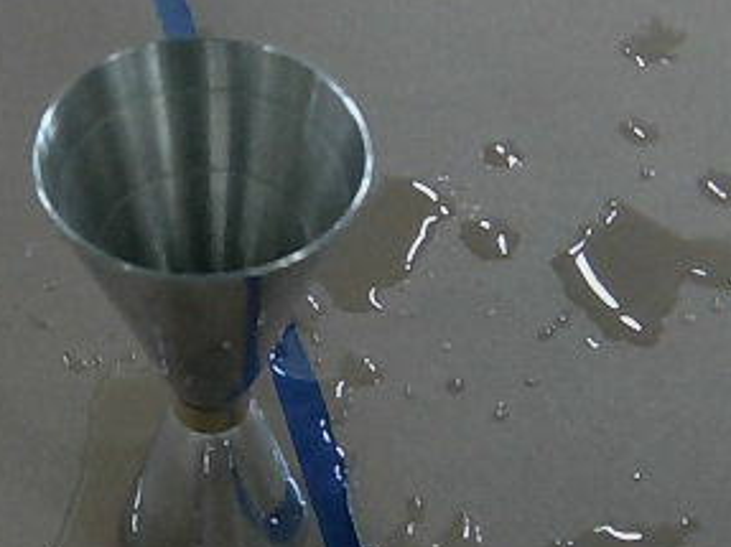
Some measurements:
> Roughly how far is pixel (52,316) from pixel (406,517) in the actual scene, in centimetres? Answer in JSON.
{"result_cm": 10.1}
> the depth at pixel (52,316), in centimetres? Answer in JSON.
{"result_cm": 29.0}
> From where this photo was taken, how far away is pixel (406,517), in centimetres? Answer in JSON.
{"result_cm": 26.3}
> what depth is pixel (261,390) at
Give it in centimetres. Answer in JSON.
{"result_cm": 28.2}
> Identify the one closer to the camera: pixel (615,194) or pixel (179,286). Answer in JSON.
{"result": "pixel (179,286)"}
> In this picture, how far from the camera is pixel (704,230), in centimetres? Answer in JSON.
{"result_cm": 32.6}
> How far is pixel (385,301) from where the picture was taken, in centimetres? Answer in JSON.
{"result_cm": 30.2}
